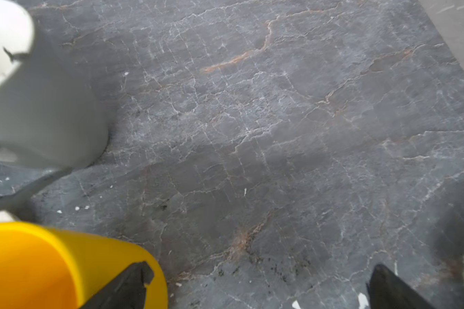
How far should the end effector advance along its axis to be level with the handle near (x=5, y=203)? 0.080m
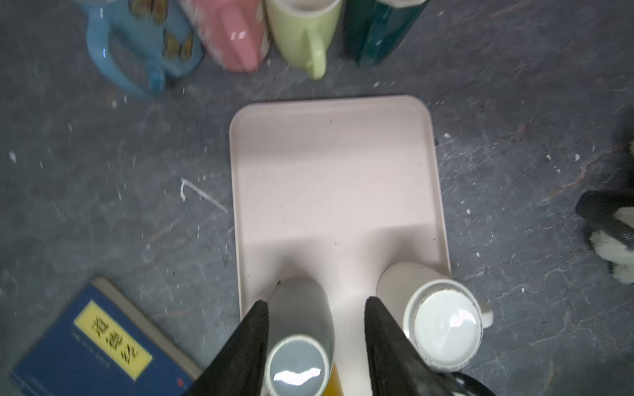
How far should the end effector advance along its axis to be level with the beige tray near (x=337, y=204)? 0.194m
